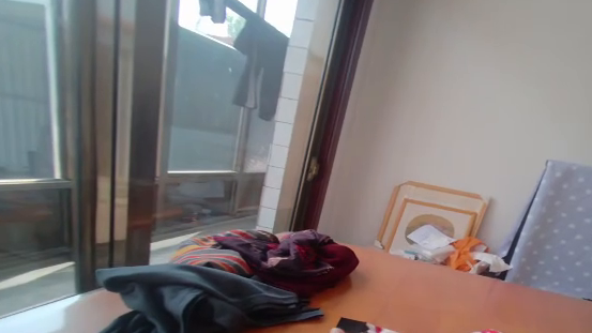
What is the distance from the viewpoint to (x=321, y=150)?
1625 mm

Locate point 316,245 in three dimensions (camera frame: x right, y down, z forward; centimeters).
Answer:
(3.9, 22.6, 74.1)

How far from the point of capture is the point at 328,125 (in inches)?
63.75

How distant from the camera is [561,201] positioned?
3.847ft

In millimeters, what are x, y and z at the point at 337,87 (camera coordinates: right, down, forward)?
(188, -431, 1579)

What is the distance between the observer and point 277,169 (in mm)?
1801

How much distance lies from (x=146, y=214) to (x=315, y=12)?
118.6 centimetres

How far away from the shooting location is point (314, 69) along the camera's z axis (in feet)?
5.175

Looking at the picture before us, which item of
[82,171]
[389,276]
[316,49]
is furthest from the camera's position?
[316,49]

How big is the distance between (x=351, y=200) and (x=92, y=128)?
114.7 cm

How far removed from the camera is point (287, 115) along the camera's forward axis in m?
1.714

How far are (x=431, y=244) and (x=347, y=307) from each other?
983 mm

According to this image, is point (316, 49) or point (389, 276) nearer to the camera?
point (389, 276)

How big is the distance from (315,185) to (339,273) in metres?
0.975

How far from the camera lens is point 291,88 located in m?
1.678

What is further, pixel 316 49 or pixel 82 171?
pixel 316 49

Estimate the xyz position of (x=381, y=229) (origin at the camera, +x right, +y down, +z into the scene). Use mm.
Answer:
(433, 434, 1744)

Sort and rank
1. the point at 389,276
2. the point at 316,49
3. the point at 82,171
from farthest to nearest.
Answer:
the point at 316,49
the point at 82,171
the point at 389,276

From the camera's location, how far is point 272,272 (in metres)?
0.645

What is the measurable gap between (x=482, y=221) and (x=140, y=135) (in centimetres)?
140.9

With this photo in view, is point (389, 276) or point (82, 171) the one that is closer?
point (389, 276)

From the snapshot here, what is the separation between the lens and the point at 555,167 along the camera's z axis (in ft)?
3.861

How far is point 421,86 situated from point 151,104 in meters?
1.161
